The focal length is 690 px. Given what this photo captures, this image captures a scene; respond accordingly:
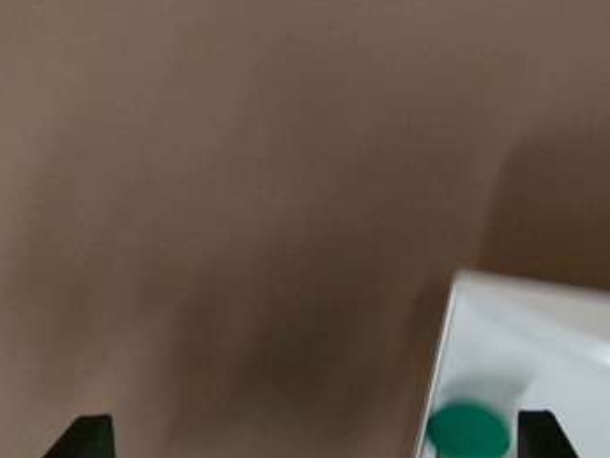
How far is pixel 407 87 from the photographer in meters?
0.35

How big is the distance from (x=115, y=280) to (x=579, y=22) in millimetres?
298

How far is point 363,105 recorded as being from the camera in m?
0.36

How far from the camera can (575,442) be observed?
0.37 metres

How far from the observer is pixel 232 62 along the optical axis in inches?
14.14

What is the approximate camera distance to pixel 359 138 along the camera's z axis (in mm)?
368

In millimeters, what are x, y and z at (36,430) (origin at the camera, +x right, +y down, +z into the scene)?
(-174, 131, 471)

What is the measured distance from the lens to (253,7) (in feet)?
1.14

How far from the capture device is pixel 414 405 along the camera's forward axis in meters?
0.43

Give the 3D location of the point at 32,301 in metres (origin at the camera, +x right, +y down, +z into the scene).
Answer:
(-0.164, 0.043, 0.432)

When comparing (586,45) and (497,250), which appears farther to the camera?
(497,250)

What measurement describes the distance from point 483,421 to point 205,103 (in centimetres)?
21.5

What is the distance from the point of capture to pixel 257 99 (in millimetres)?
366

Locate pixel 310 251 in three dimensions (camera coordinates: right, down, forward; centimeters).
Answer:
(0.4, 1.3, 39.8)

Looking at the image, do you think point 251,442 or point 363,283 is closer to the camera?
point 363,283

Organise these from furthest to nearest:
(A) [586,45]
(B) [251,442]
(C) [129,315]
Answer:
(B) [251,442] → (C) [129,315] → (A) [586,45]

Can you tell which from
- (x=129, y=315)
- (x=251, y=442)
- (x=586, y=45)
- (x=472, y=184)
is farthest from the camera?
(x=251, y=442)

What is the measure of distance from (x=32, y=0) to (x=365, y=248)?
0.727 feet

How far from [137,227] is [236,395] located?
4.88 inches

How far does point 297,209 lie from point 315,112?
5.8cm

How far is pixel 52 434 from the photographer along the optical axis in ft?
1.55

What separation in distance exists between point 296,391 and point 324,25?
225 millimetres
